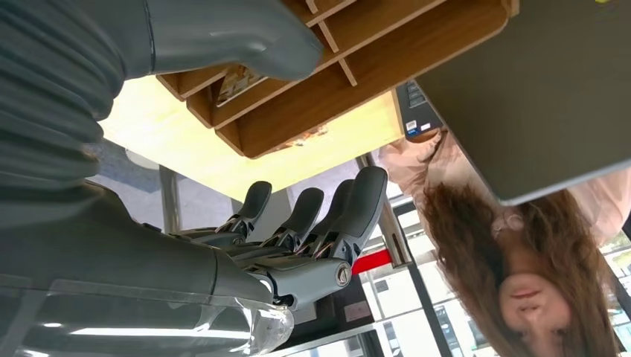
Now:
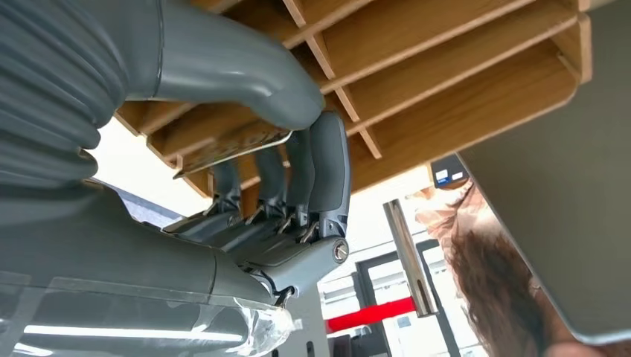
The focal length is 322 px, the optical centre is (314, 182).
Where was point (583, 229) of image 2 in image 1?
[510, 130]
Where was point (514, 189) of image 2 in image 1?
[463, 108]
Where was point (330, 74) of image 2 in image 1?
[314, 11]
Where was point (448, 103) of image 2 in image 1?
[410, 37]
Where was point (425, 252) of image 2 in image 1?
[400, 216]
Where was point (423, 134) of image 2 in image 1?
[390, 63]
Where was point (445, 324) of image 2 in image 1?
[419, 282]
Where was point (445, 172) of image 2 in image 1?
[414, 122]
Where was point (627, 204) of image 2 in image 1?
[541, 110]
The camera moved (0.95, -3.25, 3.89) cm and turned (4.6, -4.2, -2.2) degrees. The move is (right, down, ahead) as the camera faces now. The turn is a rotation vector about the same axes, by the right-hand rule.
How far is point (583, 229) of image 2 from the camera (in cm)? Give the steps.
Same point in image 1: (510, 130)
Lens distortion: small
With the camera's turn undone = (510, 130) rotated by (-4.6, 4.2, 2.2) degrees = (543, 163)
Parallax in y = 163 - 229 = -66 px
Pixels from centre = 163 - 182 = -19 px
Depth = (focal length * move down - pixels from centre * move ahead) / parallax = (322 * (-3.25) - (-19) * 3.89) / (-66) = (-1046.5 - (-73.91)) / (-66) = -972.59 / (-66) = 14.7 cm
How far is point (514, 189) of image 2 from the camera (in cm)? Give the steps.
Same point in image 1: (463, 108)
Lens distortion: small
With the camera's turn undone = (463, 108) rotated by (-4.6, 4.2, 2.2) degrees = (493, 139)
Parallax in y = 139 - 189 = -50 px
Pixels from centre = 139 - 182 = -43 px
Depth = (focal length * move down - pixels from centre * move ahead) / parallax = (322 * (-3.25) - (-43) * 3.89) / (-50) = (-1046.5 - (-167.27)) / (-50) = -879.23 / (-50) = 17.6 cm
